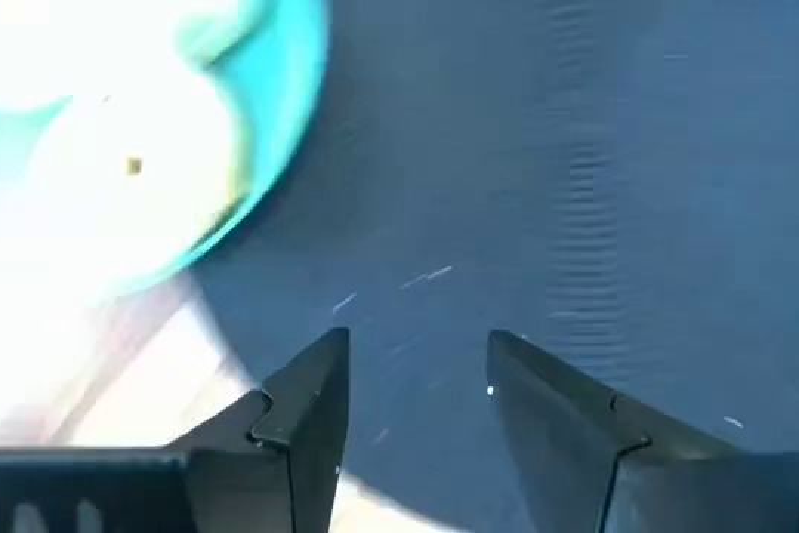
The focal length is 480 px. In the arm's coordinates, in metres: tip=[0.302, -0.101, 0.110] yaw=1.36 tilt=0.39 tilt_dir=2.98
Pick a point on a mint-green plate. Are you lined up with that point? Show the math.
Mint-green plate: pixel (295, 88)
Where the gripper would land: (412, 323)
Offset right in the picture: about -0.051 m
Offset up in the picture: about 0.103 m
Picture right, in the arm's axes = (cos(yaw), sin(yaw)) = (cos(1.36), sin(1.36)) = (0.209, 0.978)
Picture up, in the arm's axes = (-sin(yaw), cos(yaw)) = (-0.978, 0.209)
Move = offset right * picture right + offset up * picture up = -0.051 * (0.209, 0.978) + 0.103 * (-0.978, 0.209) = (-0.111, -0.028) m
New position = tip + move = (0.302, -0.101) + (-0.111, -0.028) = (0.191, -0.129) m
Distance to move = sqrt((-0.111)^2 + (-0.028)^2) = 0.114 m
Lined up (within 0.02 m)? 0.114 >= 0.02, so no
